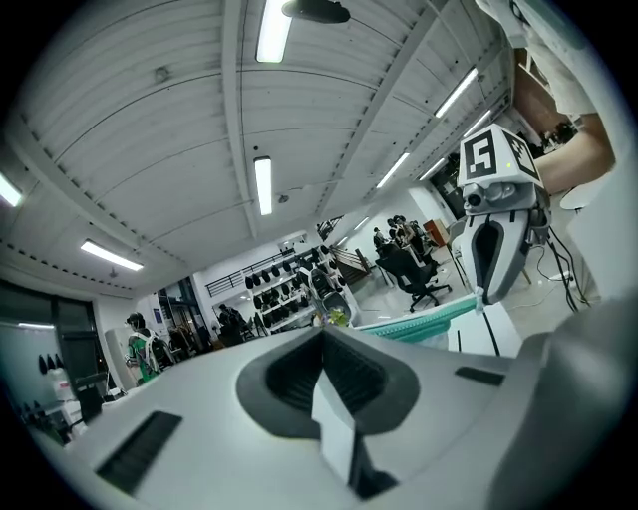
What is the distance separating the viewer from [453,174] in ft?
13.101

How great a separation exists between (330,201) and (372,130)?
199.2 centimetres

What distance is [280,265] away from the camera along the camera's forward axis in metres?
3.138

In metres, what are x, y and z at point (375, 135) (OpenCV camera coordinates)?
(1.006, -2.181, 2.266)

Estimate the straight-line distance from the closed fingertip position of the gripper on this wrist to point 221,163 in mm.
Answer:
2209

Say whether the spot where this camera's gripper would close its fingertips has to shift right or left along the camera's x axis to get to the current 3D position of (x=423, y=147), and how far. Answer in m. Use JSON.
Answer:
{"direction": "right", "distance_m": 2.867}

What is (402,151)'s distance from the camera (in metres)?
3.107

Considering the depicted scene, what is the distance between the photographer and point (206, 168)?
1441 mm

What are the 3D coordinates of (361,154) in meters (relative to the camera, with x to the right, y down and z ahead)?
(0.818, -2.001, 2.658)

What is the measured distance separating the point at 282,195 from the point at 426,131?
3.629m

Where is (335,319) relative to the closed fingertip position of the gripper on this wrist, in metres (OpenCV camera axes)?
(0.049, 0.201, 0.446)

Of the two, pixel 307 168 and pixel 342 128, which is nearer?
pixel 342 128

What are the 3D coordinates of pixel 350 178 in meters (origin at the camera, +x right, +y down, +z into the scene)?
(0.706, -1.793, 3.328)

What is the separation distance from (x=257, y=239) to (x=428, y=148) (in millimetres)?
5572

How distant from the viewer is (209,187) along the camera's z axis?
5.607 ft

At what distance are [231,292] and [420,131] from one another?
321.19 inches

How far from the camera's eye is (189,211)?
1.822 metres

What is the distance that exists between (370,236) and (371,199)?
131.8 cm

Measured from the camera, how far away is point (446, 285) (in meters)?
1.803

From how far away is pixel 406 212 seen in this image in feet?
15.155

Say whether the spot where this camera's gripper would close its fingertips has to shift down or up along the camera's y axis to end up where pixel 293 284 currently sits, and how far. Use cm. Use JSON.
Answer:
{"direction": "down", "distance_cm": 58.8}

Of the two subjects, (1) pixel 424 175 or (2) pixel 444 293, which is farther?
(1) pixel 424 175

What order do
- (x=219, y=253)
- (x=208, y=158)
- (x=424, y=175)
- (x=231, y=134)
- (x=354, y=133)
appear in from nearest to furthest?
(x=231, y=134) → (x=208, y=158) → (x=354, y=133) → (x=219, y=253) → (x=424, y=175)

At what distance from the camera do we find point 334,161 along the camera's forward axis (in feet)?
8.451

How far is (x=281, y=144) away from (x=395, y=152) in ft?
9.393

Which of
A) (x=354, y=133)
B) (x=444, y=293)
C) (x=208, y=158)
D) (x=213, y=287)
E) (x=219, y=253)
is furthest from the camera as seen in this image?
(x=213, y=287)

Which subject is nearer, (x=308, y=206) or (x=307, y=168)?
(x=307, y=168)
